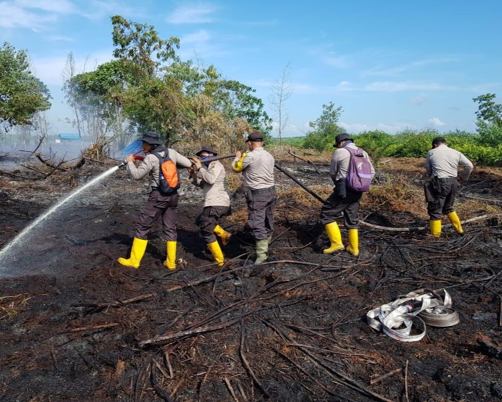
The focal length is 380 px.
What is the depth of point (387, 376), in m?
2.959
